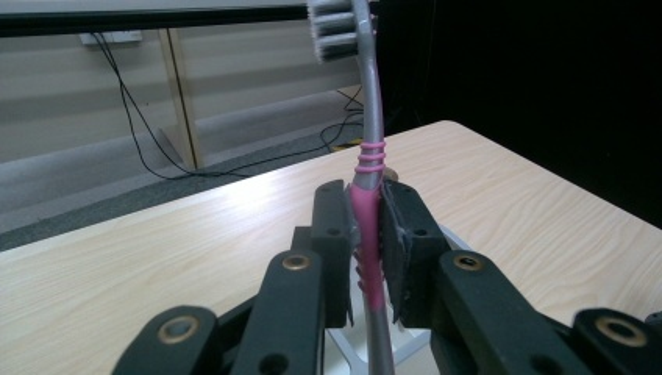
Find the toothbrush and give the pixel.

[369, 196]

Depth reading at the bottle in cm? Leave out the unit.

No bottle visible.

